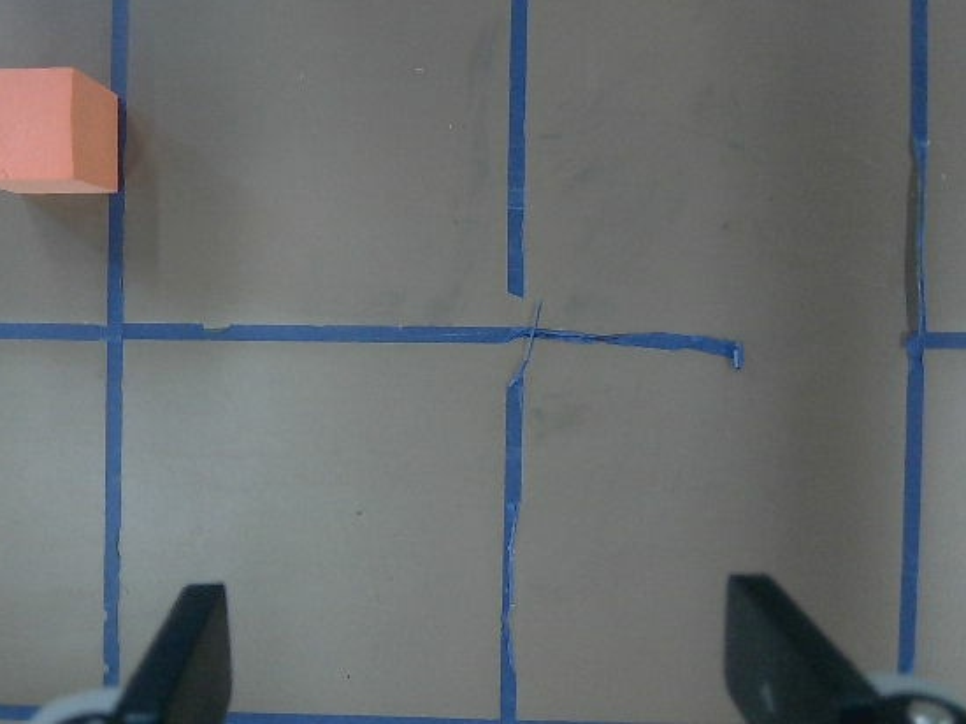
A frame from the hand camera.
How far off is the orange block from the fingertips in each gripper direction (cm)? Return JSON. Positive means right and up and forward. Answer: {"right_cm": -20.9, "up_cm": 12.4, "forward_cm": 28.2}
